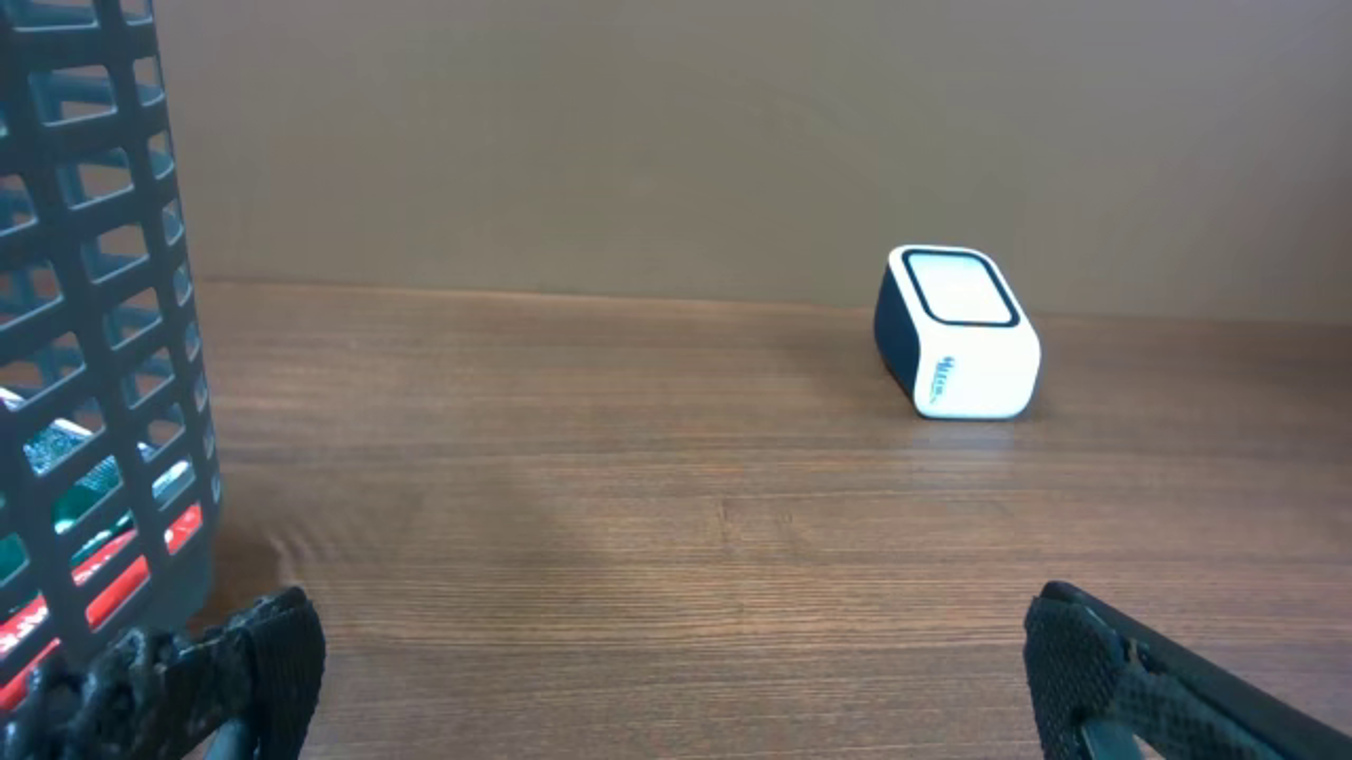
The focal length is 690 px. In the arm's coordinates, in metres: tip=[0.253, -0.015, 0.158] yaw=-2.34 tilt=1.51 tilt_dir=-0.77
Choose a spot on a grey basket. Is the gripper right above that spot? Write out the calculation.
Grey basket: pixel (96, 387)
Going straight down, the gripper lands: below the picture
Error right in the picture ≈ -0.175 m
Error up in the picture ≈ 0.113 m
Picture right, in the arm's axes = (cos(yaw), sin(yaw)) = (cos(-2.34), sin(-2.34)) = (-0.696, -0.718)
Picture up, in the arm's axes = (-sin(yaw), cos(yaw)) = (0.718, -0.696)
Move = error right * picture right + error up * picture up = -0.175 * (-0.696, -0.718) + 0.113 * (0.718, -0.696) = (0.203, 0.047) m
Target = tip + move = (0.253, -0.015) + (0.203, 0.047) = (0.456, 0.032) m
Distance to move = sqrt(0.203^2 + 0.047^2) = 0.208 m
Lined up (within 0.02 m)? 0.208 >= 0.02, so no
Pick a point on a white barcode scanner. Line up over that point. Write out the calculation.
White barcode scanner: pixel (955, 334)
Going straight down, the gripper lands: below the picture
Error right in the picture ≈ 0.196 m
Error up in the picture ≈ 0.351 m
Picture right, in the arm's axes = (cos(yaw), sin(yaw)) = (cos(-2.34), sin(-2.34)) = (-0.696, -0.718)
Picture up, in the arm's axes = (-sin(yaw), cos(yaw)) = (0.718, -0.696)
Move = error right * picture right + error up * picture up = 0.196 * (-0.696, -0.718) + 0.351 * (0.718, -0.696) = (0.116, -0.385) m
Target = tip + move = (0.253, -0.015) + (0.116, -0.385) = (0.369, -0.400) m
Distance to move = sqrt(0.116^2 + (-0.385)^2) = 0.402 m
Lined up before the move (within 0.02 m)? 0.402 >= 0.02, so no
